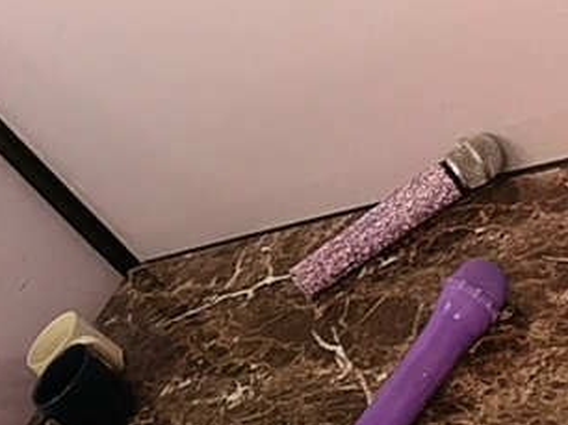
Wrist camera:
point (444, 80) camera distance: 58.4 centimetres
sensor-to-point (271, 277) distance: 71.2 centimetres
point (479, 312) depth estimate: 43.9 centimetres
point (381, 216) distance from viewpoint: 60.8 centimetres
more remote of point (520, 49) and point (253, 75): point (253, 75)
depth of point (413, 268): 57.6 centimetres
